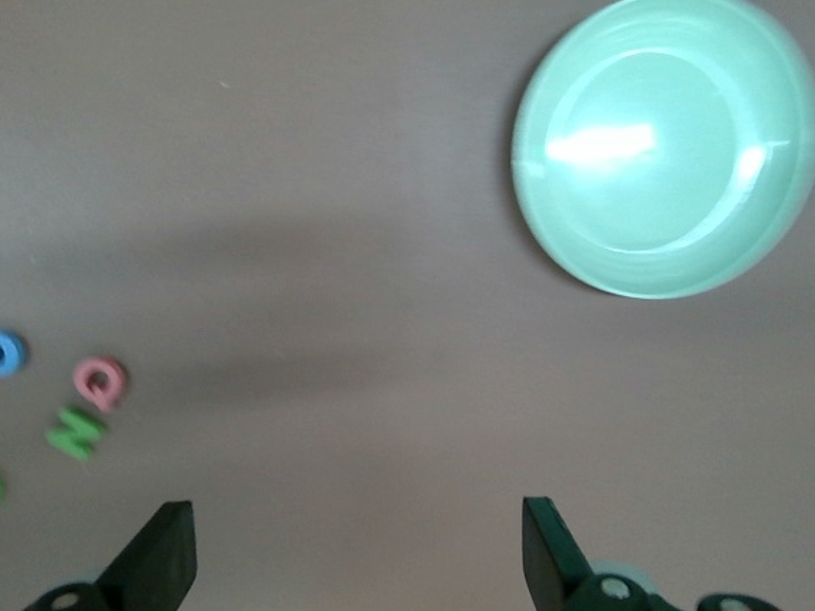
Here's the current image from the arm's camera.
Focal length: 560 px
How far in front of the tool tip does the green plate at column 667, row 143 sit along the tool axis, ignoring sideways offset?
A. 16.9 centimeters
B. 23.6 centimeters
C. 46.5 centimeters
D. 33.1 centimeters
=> B
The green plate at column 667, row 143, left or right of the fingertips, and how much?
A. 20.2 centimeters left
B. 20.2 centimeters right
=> B
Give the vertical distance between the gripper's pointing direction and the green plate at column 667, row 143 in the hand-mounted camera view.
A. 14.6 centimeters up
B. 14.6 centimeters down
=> A
